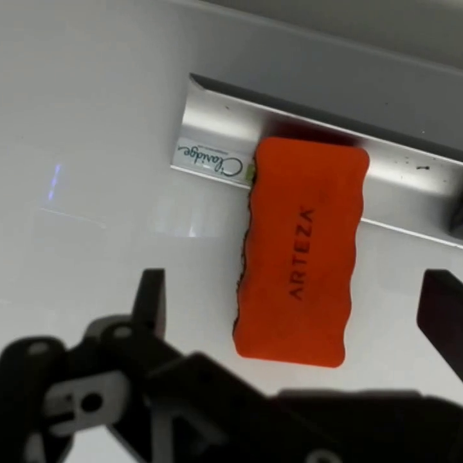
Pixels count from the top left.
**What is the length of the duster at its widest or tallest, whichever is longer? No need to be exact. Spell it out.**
one hundred eleven millimetres

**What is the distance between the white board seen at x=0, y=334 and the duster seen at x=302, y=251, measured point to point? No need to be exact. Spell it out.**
one hundred ninety-two millimetres

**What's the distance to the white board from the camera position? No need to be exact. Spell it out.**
two hundred ninety-three millimetres

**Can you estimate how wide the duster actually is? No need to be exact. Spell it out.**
fifty-six millimetres

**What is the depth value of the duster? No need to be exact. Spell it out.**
two hundred thirty-five millimetres

